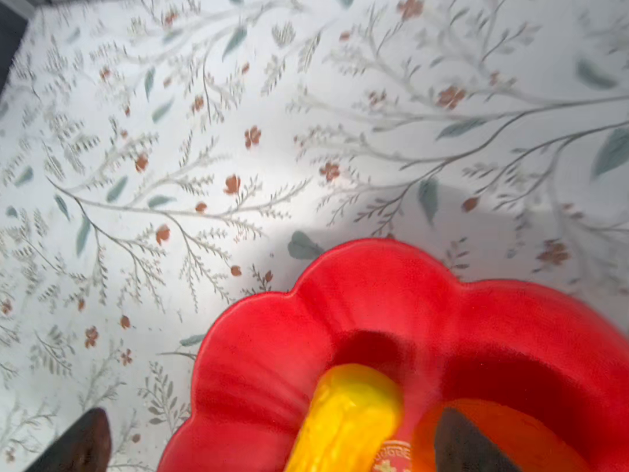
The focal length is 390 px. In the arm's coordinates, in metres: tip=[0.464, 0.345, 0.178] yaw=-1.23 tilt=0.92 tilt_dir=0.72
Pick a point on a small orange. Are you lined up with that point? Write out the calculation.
Small orange: at (546, 459)
Spot straight below the gripper: (371, 398)
Offset right in the image ≈ 0.067 m
Offset up in the image ≈ -0.017 m
Image right, in the arm's axes = (cos(yaw), sin(yaw)) = (cos(-1.23), sin(-1.23)) = (0.334, -0.942)
Image up, in the arm's axes = (-sin(yaw), cos(yaw)) = (0.942, 0.334)
Move = offset right · image right + offset up · image up = 0.067 · (0.334, -0.942) + (-0.017) · (0.942, 0.334) = (0.006, -0.069) m
Goal = tip + move = (0.464, 0.345) + (0.006, -0.069) = (0.470, 0.276) m
Length of the move = √(0.006² + (-0.069)²) = 0.069 m
Lined up (within 0.02 m)? 0.069 ≥ 0.02, so no
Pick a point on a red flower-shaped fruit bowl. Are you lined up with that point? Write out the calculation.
Red flower-shaped fruit bowl: at (504, 341)
Spot straight below the gripper: (371, 398)
Offset right in the image ≈ 0.062 m
Offset up in the image ≈ 0.023 m
Image right, in the arm's axes = (cos(yaw), sin(yaw)) = (cos(-1.23), sin(-1.23)) = (0.334, -0.942)
Image up, in the arm's axes = (-sin(yaw), cos(yaw)) = (0.942, 0.334)
Move = offset right · image right + offset up · image up = 0.062 · (0.334, -0.942) + 0.023 · (0.942, 0.334) = (0.042, -0.051) m
Goal = tip + move = (0.464, 0.345) + (0.042, -0.051) = (0.506, 0.294) m
Length of the move = √(0.042² + (-0.051)²) = 0.066 m
Lined up (within 0.02 m)? 0.066 ≥ 0.02, so no
